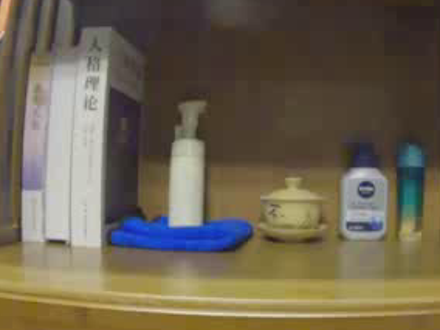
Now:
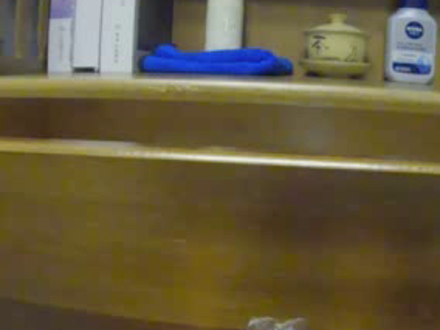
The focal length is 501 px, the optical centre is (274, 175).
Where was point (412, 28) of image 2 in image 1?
[364, 188]
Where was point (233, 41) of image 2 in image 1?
[195, 210]
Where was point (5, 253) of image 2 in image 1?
out of view
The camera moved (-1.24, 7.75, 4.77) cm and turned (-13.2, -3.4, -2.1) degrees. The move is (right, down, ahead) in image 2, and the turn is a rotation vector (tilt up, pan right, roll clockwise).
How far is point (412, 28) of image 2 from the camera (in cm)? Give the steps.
Match in image 1: (364, 188)
Lens distortion: too large to triangulate
Estimated depth ≈ 56.4 cm
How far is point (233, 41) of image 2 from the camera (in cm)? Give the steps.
Match in image 1: (195, 210)
Lens distortion: too large to triangulate
Estimated depth ≈ 56.9 cm
